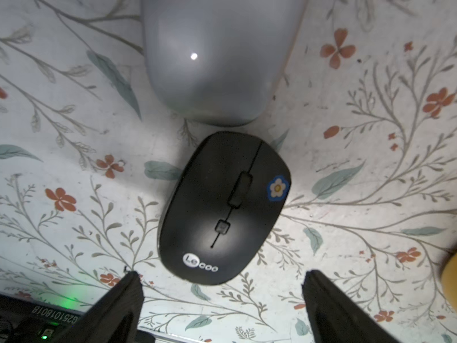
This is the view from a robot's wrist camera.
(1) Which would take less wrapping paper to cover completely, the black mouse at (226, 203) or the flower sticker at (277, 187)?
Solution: the flower sticker
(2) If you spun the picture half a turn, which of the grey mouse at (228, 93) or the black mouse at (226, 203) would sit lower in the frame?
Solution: the grey mouse
